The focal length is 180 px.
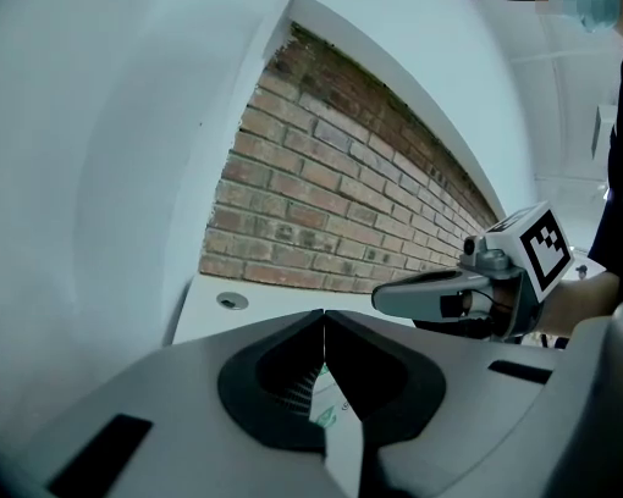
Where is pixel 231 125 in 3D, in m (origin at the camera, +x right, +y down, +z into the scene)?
(-0.172, -0.254, 0.319)

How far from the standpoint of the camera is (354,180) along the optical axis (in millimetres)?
517

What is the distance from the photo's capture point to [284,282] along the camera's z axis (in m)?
0.525

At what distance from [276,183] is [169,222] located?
279mm

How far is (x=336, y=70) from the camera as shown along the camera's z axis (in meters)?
0.383

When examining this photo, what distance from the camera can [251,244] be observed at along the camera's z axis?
0.455 m

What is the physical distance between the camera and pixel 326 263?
0.563 meters

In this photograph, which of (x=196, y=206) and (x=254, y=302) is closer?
(x=196, y=206)

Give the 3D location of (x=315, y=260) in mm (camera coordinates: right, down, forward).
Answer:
(12, 35, 545)

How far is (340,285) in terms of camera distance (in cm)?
61.3

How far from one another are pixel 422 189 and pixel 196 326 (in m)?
0.831

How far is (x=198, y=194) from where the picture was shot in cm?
28.3

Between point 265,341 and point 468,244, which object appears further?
point 468,244

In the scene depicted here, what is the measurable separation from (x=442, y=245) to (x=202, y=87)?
3.566ft

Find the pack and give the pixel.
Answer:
[330, 409]

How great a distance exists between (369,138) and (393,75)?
203 mm

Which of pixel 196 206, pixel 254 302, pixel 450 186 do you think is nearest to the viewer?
pixel 196 206

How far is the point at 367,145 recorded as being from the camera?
1.636 ft
